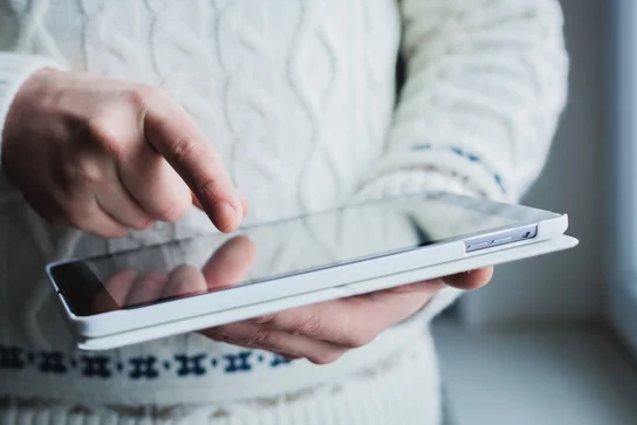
The white tablet at column 290, row 264 — depth, in m? Answer: The white tablet at column 290, row 264 is at a depth of 0.429 meters.
What's the camera depth reading for the tablet screen at column 279, row 249, in m? Answer: From where the picture was taken, the tablet screen at column 279, row 249 is about 0.457 meters away.
For this image, determine the depth of pixel column 466, row 100. (in m) Answer: Pixel column 466, row 100 lies at roughly 0.560 meters from the camera.
Am I right that pixel column 34, row 109 is closer to the camera than pixel column 486, row 105, or not? Write 1 for yes and 0 for no. Answer: 1
